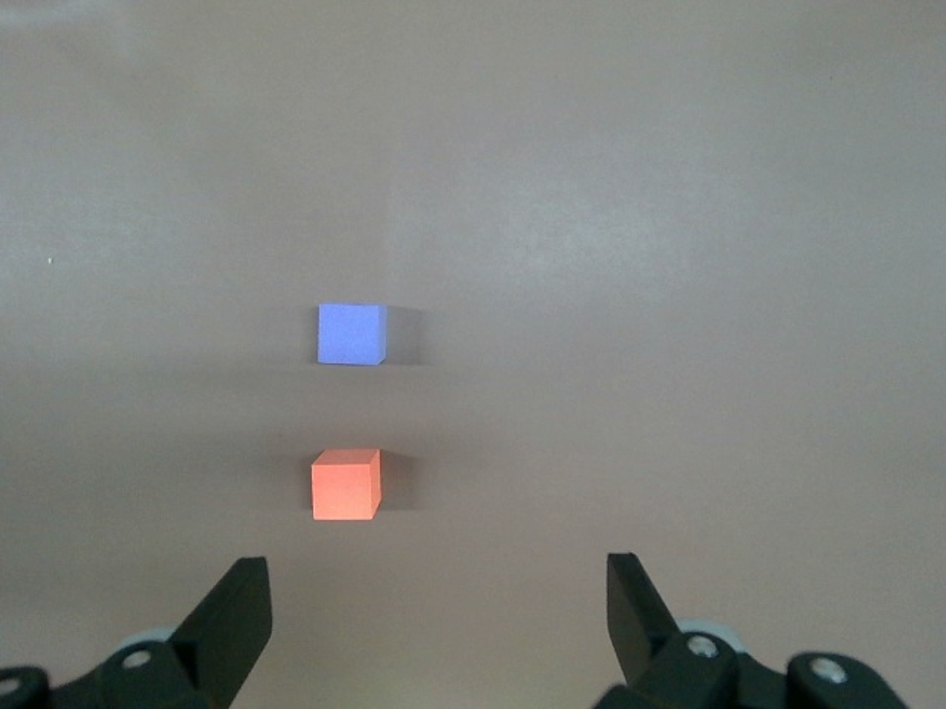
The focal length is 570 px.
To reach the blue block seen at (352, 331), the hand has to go left.
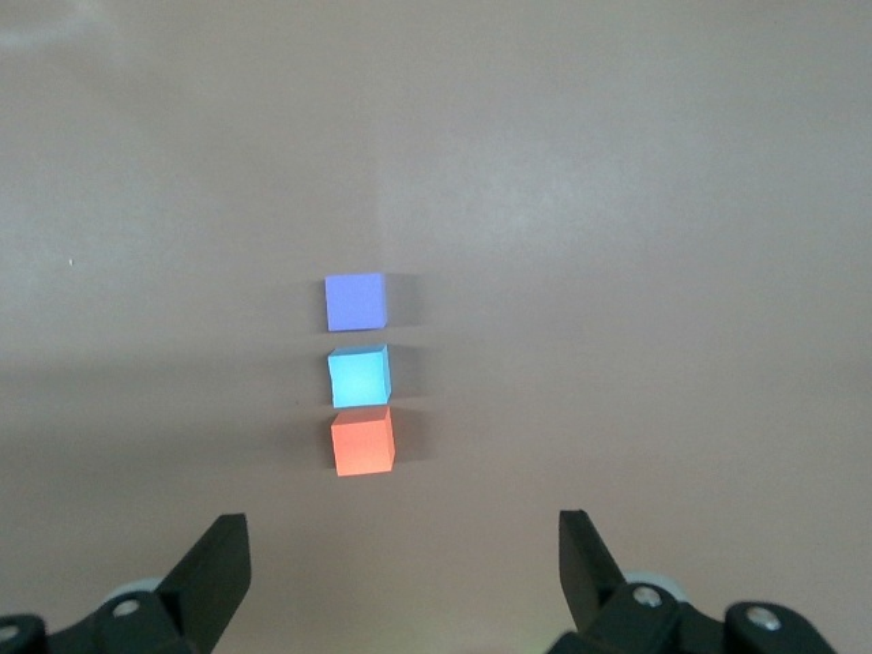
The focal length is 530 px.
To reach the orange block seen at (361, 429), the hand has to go left.
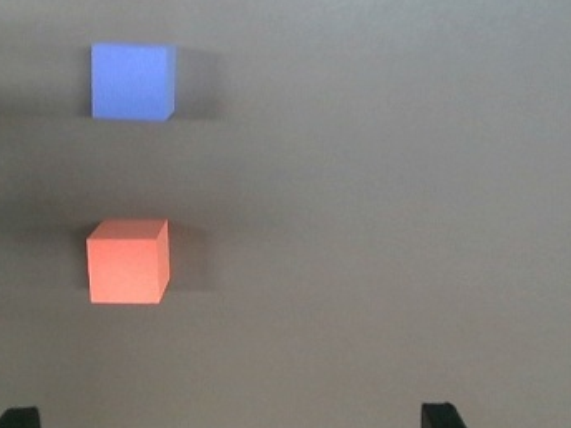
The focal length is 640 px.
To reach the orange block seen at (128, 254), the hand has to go left.
